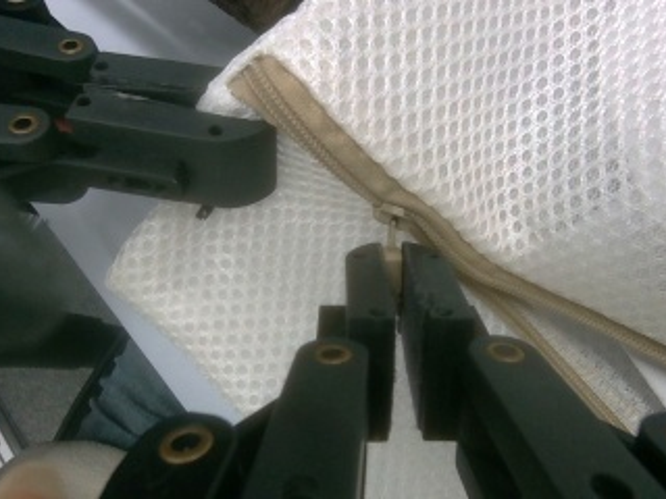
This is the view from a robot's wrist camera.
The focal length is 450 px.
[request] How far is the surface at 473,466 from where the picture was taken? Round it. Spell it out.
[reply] Seven centimetres
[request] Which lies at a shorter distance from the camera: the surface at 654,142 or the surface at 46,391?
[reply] The surface at 654,142
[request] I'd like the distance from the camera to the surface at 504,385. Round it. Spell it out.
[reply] Six centimetres
